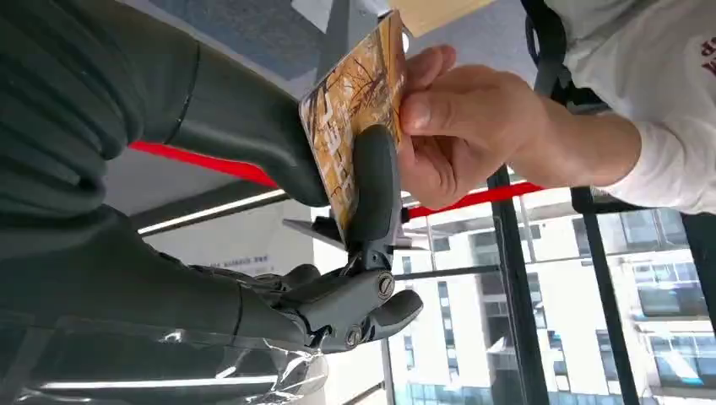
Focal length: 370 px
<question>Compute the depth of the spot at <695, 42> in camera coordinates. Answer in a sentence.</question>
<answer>The range from the camera to the spot at <695, 42> is 59.2 centimeters.</answer>
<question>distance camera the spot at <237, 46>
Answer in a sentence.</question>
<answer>The spot at <237, 46> appears at a camera distance of 172.3 centimeters.</answer>
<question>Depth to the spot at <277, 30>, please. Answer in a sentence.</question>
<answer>By my estimate, the spot at <277, 30> is 161.0 centimeters from the camera.</answer>
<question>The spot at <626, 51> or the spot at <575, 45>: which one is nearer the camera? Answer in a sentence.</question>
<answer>When the spot at <626, 51> and the spot at <575, 45> are compared by distance to the camera, the closer is the spot at <626, 51>.</answer>
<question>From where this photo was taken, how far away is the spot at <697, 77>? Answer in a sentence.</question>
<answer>Along the camera's viewing axis, the spot at <697, 77> is 57.2 centimeters out.</answer>
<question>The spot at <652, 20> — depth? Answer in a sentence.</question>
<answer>Relative to the camera, the spot at <652, 20> sits at a depth of 67.1 centimeters.</answer>
